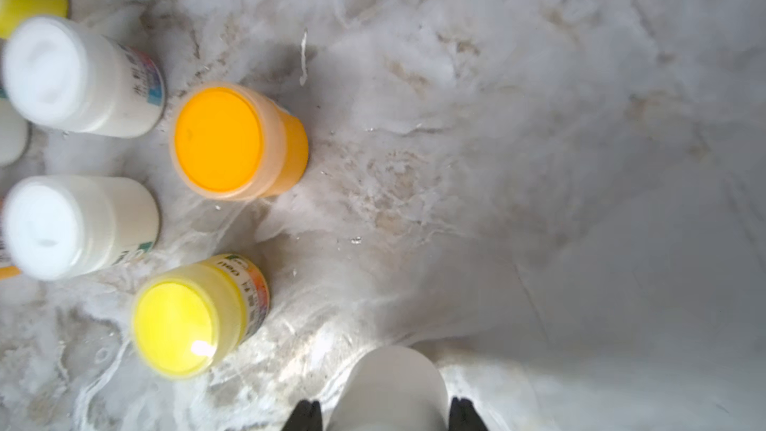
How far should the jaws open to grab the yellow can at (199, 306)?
roughly 3.1 cm

